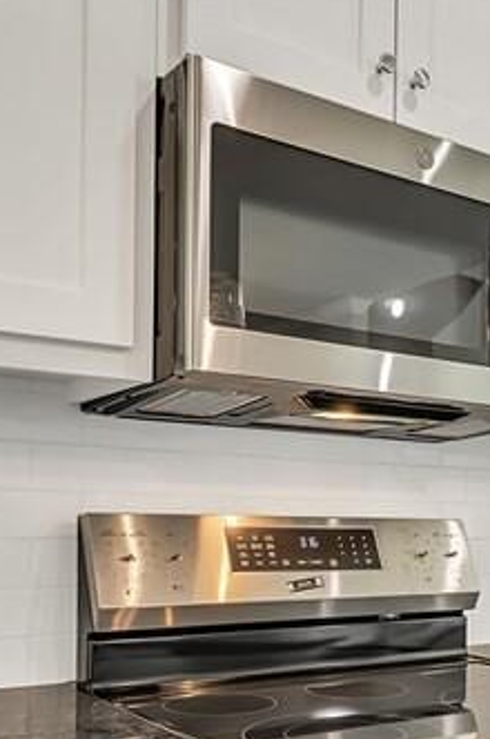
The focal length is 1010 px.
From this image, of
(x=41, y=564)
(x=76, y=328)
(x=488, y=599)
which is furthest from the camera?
(x=488, y=599)

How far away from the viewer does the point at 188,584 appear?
1.62 meters

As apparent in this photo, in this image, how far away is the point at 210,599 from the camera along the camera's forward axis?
5.34 feet

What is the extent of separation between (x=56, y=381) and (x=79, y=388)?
0.04 meters

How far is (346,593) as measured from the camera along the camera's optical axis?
5.79 ft

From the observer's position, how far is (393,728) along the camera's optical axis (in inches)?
50.3

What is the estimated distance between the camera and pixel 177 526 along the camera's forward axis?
1651mm

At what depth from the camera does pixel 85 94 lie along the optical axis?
1405 millimetres

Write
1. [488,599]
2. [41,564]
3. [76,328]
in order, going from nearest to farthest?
[76,328] → [41,564] → [488,599]

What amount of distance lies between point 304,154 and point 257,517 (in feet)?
1.99

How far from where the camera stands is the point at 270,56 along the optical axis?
5.02 feet

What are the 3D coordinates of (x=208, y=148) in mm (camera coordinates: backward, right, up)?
(-1388, -42, 276)

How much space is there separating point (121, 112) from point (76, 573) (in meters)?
0.69

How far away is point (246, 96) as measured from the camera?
1.42 m

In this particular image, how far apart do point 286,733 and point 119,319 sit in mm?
584

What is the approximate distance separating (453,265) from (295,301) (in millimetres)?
309

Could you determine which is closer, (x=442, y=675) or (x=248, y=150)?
(x=248, y=150)

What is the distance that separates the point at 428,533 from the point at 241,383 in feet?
2.26

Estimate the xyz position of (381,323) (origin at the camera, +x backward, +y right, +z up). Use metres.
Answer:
(-1.51, 0.20, 0.06)

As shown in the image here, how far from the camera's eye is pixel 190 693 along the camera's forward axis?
5.09 feet

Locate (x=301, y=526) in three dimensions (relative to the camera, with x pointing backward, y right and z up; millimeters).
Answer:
(-1778, 100, -278)

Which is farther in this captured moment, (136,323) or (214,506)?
(214,506)

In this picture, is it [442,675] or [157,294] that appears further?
[442,675]
